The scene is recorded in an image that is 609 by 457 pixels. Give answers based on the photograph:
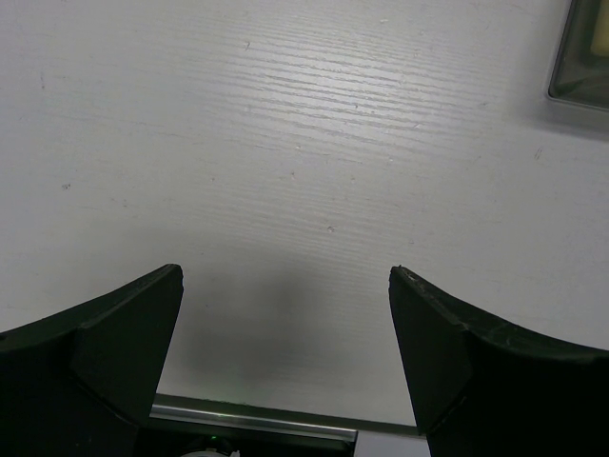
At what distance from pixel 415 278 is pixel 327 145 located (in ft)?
0.43

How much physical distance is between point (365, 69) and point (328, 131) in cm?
4.4

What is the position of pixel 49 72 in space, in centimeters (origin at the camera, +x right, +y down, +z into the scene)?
(-15.1, -9.7, 22.4)

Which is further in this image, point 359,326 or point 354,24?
point 359,326

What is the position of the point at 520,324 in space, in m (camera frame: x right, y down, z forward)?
(0.156, 0.064, 0.258)

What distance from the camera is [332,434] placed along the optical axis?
26.6cm

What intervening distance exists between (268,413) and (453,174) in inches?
8.15

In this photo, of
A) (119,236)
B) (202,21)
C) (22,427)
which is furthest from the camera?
(119,236)

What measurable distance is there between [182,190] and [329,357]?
150 mm

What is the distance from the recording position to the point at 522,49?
0.23 metres

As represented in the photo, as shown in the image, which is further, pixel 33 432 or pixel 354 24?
pixel 354 24

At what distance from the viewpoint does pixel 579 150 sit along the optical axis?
0.24 m

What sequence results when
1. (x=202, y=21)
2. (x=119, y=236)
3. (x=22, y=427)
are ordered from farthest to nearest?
(x=119, y=236) > (x=202, y=21) > (x=22, y=427)

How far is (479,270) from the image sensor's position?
251 millimetres

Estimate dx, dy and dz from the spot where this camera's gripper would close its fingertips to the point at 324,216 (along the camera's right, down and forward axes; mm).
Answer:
(23, -27, 93)

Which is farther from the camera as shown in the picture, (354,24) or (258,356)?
(258,356)

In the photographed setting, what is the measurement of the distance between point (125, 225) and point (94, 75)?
93mm

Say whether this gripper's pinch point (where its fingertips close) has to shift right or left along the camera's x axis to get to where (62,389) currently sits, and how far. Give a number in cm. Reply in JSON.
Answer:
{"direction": "left", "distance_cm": 4.3}

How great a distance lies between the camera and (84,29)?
0.724 ft

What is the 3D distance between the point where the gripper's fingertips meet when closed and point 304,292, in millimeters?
104

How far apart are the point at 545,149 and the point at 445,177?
0.07 metres

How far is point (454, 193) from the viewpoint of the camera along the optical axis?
0.24 m

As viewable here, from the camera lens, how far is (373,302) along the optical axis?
0.829 ft

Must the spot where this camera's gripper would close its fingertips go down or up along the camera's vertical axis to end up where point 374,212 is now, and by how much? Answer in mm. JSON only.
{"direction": "up", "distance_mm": 29}

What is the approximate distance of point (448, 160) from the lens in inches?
9.40

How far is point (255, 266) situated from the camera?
247 mm

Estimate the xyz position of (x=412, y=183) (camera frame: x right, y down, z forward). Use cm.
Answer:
(7.4, -3.1, 24.0)
